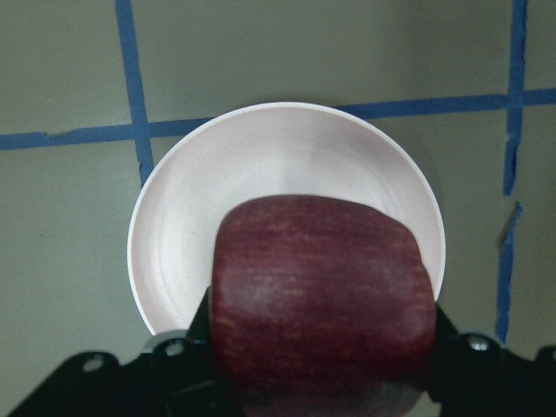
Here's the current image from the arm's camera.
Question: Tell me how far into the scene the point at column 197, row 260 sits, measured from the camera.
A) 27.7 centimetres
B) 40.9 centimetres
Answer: A)

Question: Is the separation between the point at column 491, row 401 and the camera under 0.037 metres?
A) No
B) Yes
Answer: A)

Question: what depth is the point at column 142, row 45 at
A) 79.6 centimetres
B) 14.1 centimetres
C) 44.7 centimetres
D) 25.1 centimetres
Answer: D)

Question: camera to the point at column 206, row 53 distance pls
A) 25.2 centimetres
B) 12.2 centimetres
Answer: A)

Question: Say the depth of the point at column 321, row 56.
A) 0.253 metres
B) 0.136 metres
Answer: A)

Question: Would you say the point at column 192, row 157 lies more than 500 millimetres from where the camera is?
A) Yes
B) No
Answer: B)

